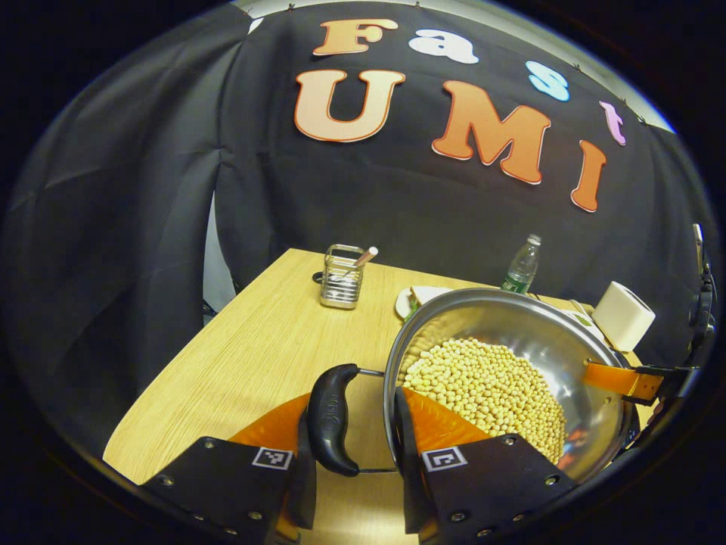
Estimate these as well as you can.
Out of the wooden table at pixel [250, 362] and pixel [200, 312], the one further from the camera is pixel [200, 312].
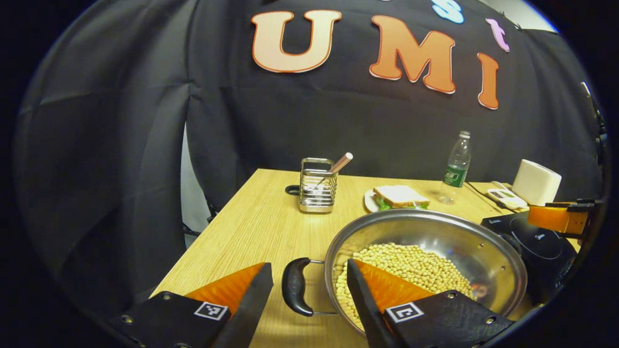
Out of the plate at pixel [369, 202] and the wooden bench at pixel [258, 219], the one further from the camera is the plate.
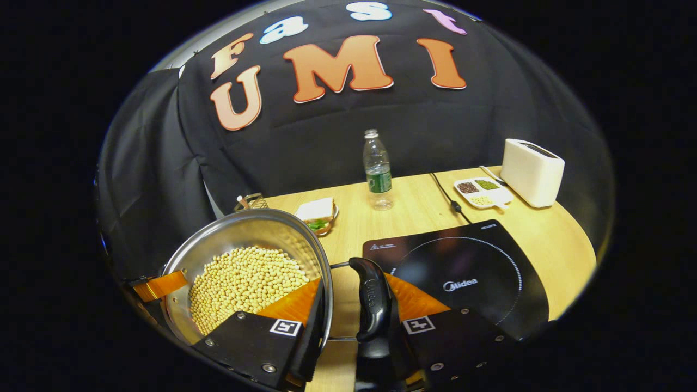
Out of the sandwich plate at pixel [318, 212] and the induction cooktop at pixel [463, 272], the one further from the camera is the sandwich plate.
